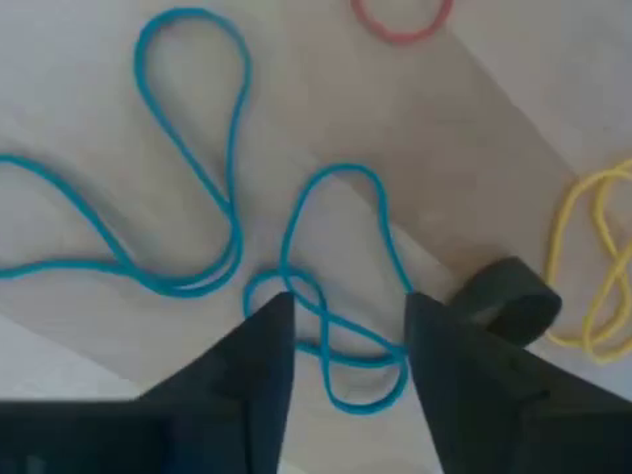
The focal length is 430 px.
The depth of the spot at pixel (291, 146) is 12 centimeters.
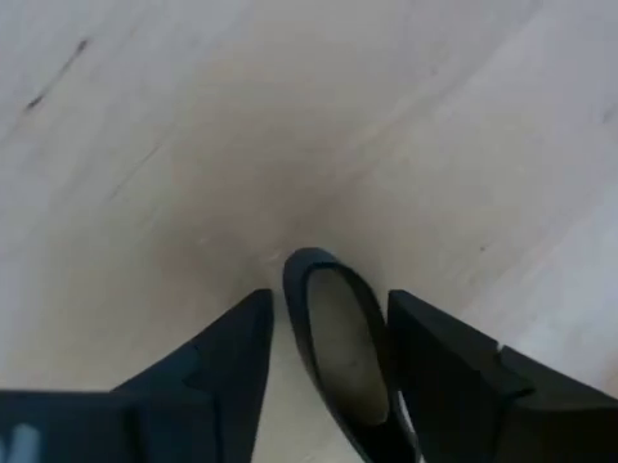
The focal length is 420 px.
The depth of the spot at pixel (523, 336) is 11 centimeters.
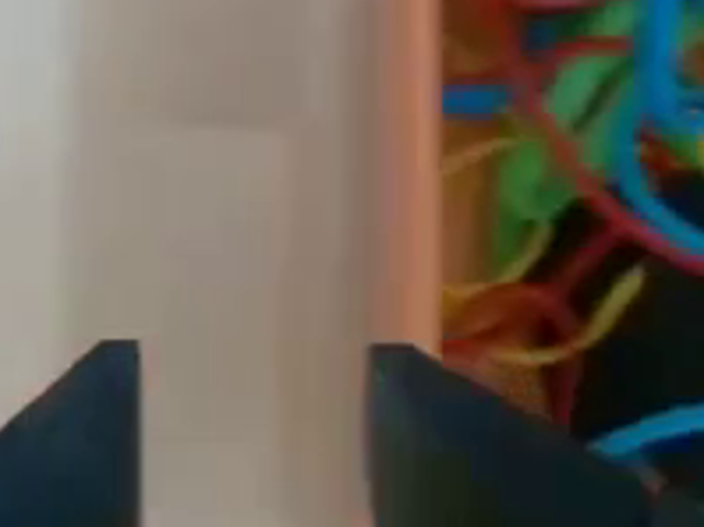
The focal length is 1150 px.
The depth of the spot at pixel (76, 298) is 22 centimeters.
